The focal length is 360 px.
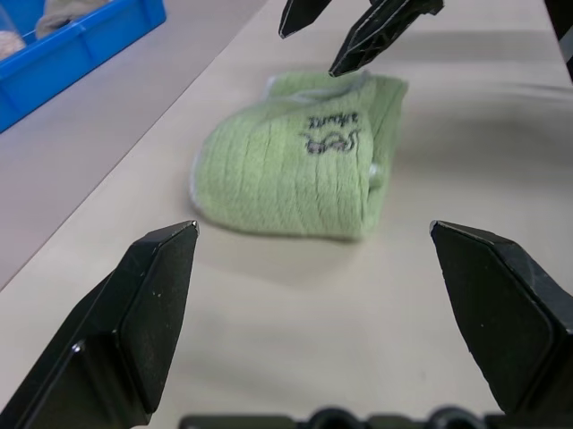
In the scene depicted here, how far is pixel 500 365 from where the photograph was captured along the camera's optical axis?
7.2 centimetres

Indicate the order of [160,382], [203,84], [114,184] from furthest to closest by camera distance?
[203,84]
[114,184]
[160,382]

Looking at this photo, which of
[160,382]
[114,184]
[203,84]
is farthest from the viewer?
[203,84]

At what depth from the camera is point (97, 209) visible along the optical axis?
29.0 cm

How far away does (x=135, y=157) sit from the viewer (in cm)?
32.9

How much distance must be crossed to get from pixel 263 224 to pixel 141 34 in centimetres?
45.2

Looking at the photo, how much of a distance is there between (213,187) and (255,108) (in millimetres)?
73

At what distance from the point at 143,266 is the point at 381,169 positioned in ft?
0.644

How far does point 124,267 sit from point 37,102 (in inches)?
17.85

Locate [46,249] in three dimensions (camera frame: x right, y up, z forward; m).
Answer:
(-0.184, -0.027, 0.269)

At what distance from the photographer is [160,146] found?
0.337 m

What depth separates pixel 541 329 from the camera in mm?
61

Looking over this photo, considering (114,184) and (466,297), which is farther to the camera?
(114,184)

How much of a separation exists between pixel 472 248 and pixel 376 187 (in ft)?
0.517

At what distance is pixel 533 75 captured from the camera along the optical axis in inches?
13.88

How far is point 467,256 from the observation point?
0.084 m

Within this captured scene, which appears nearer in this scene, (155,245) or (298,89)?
(155,245)

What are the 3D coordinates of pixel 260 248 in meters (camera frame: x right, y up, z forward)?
(-0.018, -0.023, 0.243)

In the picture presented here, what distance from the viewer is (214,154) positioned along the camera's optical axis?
23.9cm

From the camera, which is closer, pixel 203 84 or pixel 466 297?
pixel 466 297

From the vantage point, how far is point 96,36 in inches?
18.11

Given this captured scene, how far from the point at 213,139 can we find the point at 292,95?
9.5cm

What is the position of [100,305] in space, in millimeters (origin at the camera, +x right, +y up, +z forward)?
(-33, -16, 62)
